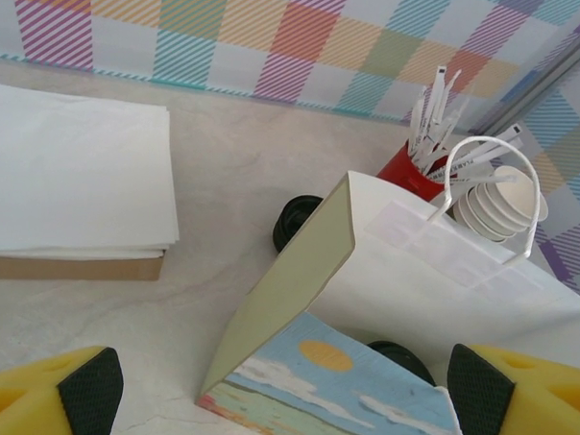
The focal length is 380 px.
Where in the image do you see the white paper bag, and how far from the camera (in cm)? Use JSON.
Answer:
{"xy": [417, 279], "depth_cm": 31.2}

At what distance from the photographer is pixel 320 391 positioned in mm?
239

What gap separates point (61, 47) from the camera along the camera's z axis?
536 millimetres

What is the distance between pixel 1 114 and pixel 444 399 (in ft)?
1.592

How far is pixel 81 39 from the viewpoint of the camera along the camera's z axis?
53.3 cm

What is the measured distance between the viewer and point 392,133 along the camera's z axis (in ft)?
2.544

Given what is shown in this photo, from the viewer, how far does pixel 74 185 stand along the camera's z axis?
387 mm

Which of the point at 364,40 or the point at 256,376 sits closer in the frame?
the point at 256,376

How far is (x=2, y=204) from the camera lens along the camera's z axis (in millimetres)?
349

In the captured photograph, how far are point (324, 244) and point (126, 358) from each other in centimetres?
26.5

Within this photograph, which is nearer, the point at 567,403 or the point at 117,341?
the point at 567,403

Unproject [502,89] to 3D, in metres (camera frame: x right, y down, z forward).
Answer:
(0.467, -0.280, 0.835)

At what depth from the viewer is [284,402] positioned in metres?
0.286

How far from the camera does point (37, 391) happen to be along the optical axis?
0.066 m

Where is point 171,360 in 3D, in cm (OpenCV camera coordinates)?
(-12.4, 15.0, 38.9)

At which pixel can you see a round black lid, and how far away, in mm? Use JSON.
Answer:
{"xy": [402, 355], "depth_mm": 351}

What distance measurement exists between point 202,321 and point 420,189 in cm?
35.4

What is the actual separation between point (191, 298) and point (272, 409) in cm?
17.2

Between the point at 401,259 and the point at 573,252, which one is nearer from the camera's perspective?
the point at 401,259
